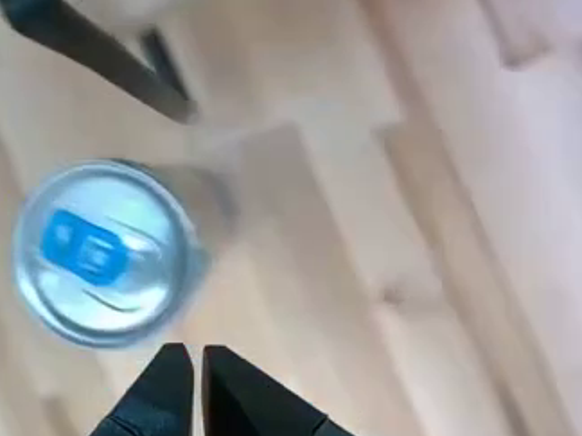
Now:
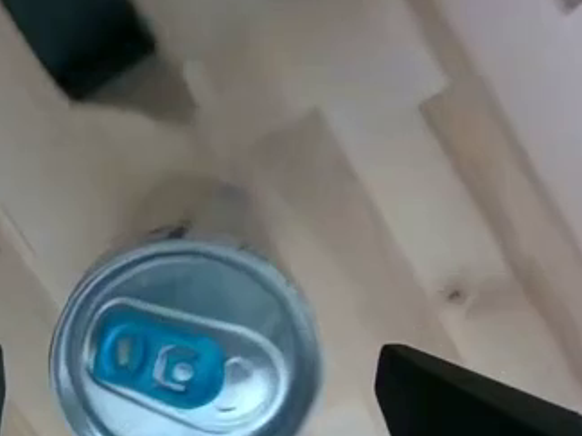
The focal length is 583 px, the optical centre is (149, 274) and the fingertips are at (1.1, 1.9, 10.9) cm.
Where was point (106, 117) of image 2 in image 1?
[124, 105]
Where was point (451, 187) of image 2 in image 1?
[398, 204]
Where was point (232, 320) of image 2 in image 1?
[138, 226]
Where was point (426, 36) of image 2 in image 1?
[389, 74]
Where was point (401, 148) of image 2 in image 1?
[359, 165]
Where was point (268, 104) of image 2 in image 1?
[253, 111]
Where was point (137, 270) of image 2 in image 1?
[82, 181]
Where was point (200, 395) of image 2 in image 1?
[107, 277]
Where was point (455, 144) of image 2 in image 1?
[404, 168]
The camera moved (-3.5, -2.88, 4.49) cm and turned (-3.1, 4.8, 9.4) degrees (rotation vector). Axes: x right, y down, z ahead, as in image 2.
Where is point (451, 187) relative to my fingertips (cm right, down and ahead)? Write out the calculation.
Match in image 1: (398, 204)
Lens distortion: small
Without the rotation = (398, 204) rotated by (3.1, -4.8, -9.4) degrees = (328, 139)
Shift in x = 328 - 451 = -123 px
Pixels from centre = 328 - 149 = 179 px
Depth = (focal length * move right - pixels from centre * move ahead) / shift = (583 * (-3.5) - 179 * 4.49) / (-123) = (-2040.5 - 803.71) / (-123) = -2844.21 / (-123) = 23.1 cm
Right of the camera = (x - centre x) * depth / focal length = (451 - 149) * 23.1 / 583 = 12.0 cm
Down from the camera = (y - centre y) * depth / focal length = (187 - 274) * 23.1 / 583 = -3.4 cm
From the fingertips = (right, down, depth) - fingertips = (12.0, -3.4, 23.1) - (1.1, 1.9, 10.9) = (10.9, -5.3, 12.2) cm
Between the fingers? no
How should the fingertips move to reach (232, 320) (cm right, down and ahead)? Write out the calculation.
Match in image 1: (138, 226)
Lens distortion: small
Without the rotation = (138, 226) rotated by (3.1, -4.8, -9.4) degrees = (79, 200)
Shift in x = 79 - 232 = -153 px
Pixels from centre = 79 - 149 = -70 px
Depth = (focal length * move right - pixels from centre * move ahead) / shift = (583 * (-3.5) - (-70) * 4.49) / (-153) = (-2040.5 - (-314.3)) / (-153) = -1726.2 / (-153) = 11.3 cm
Right of the camera = (x - centre x) * depth / focal length = (232 - 149) * 11.3 / 583 = 1.6 cm
Down from the camera = (y - centre y) * depth / focal length = (320 - 274) * 11.3 / 583 = 0.9 cm
From the fingertips = (right, down, depth) - fingertips = (1.6, 0.9, 11.3) - (1.1, 1.9, 10.9) = (0.5, -1.0, 0.4) cm
Between the fingers? maybe
